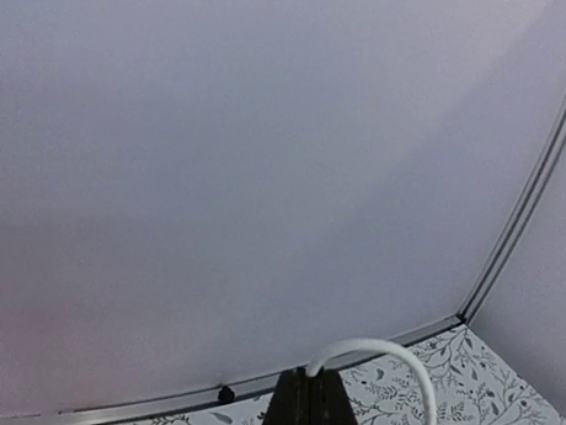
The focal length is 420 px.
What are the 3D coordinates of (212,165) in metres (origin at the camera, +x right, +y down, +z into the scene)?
(-0.064, -0.042, 0.373)

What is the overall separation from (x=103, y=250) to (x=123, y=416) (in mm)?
260

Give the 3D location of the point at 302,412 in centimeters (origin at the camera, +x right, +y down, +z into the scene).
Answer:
(0.4, 4.2, 8.2)

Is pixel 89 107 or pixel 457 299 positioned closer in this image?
pixel 89 107

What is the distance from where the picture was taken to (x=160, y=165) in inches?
13.74

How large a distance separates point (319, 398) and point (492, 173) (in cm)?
64.4

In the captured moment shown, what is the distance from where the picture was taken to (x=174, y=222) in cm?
38.7

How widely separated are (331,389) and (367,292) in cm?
55.2

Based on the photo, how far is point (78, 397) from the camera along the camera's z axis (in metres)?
0.456

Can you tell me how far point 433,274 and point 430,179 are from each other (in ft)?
0.754

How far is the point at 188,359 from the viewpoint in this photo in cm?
50.7

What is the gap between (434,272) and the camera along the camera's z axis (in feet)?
2.301

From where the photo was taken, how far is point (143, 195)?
1.168 feet

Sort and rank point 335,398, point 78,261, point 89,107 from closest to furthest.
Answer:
point 335,398 < point 89,107 < point 78,261

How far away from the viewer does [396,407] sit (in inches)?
23.27

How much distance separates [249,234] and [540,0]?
1.674 feet

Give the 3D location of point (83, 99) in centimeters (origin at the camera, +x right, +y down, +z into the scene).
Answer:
(-15.3, -8.2, 28.6)

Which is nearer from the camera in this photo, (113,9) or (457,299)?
(113,9)

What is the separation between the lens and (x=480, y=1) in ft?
1.352

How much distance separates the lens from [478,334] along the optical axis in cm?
84.8

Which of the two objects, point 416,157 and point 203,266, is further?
point 416,157

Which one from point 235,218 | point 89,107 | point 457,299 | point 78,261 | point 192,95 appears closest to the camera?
point 89,107

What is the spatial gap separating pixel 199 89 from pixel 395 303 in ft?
1.667
